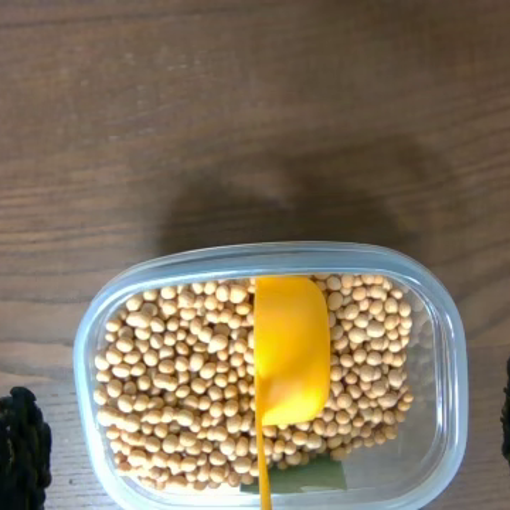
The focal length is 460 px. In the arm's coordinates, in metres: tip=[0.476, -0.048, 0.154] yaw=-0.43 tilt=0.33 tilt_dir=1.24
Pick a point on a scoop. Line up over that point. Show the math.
Scoop: pixel (292, 347)
Going straight down, the gripper lands at: (267, 311)
Offset right in the picture ≈ 0.011 m
Offset up in the picture ≈ -0.016 m
Picture right, in the arm's axes = (cos(yaw), sin(yaw)) = (cos(-0.43), sin(-0.43)) = (0.909, -0.417)
Picture up, in the arm's axes = (-sin(yaw), cos(yaw)) = (0.417, 0.909)
Move = offset right × picture right + offset up × picture up = 0.011 × (0.909, -0.417) + (-0.016) × (0.417, 0.909) = (0.003, -0.019) m
Target = tip + move = (0.476, -0.048) + (0.003, -0.019) = (0.479, -0.067) m
Length of the move = √(0.003² + (-0.019)²) = 0.019 m
Already lined up (within 0.02 m)? 0.019 < 0.02, so yes
